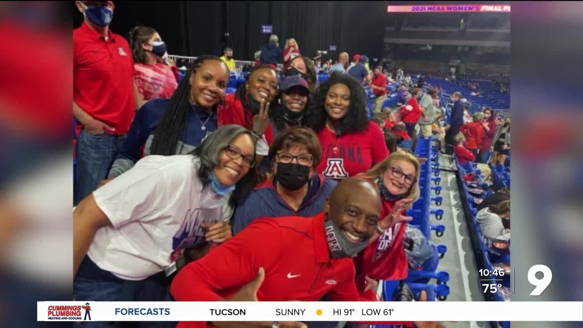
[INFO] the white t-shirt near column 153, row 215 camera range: 1.47 m
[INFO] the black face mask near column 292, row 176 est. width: 0.13 m
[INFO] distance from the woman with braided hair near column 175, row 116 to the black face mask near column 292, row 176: 0.54 m
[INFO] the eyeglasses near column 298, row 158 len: 0.13 m
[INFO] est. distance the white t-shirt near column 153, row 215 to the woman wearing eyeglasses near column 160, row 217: 0.03 m
